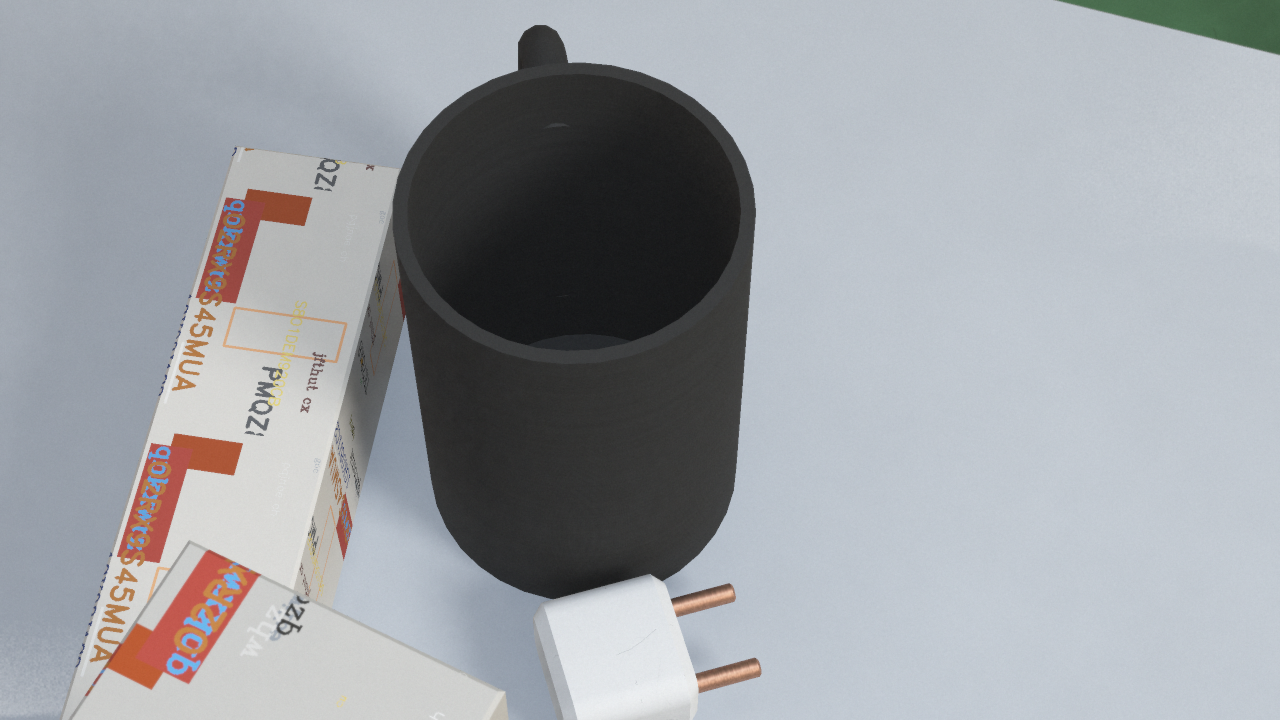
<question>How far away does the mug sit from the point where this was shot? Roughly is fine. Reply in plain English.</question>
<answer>About 56 cm from the camera.</answer>
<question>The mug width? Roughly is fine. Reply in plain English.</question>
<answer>That'd be about 7 cm.</answer>
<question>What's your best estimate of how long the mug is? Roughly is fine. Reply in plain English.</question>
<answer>I make the mug about 13 cm.</answer>
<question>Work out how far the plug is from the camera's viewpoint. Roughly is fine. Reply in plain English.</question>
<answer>53 cm from the camera.</answer>
